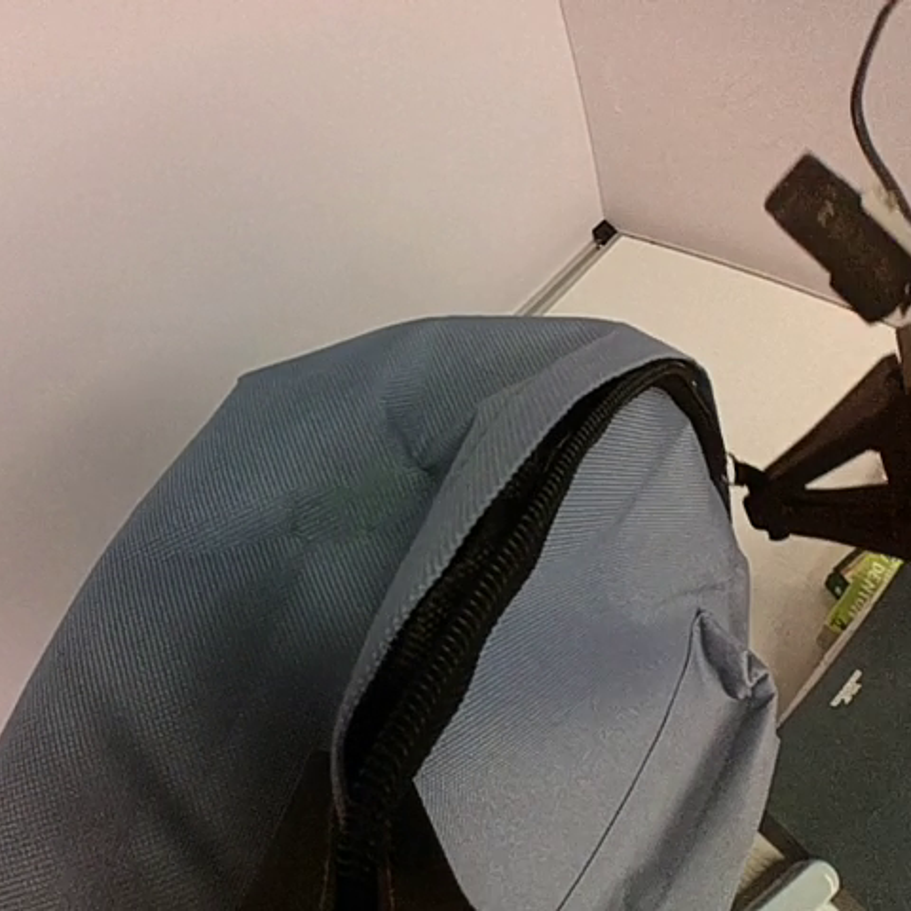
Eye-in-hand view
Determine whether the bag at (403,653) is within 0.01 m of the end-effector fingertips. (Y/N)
N
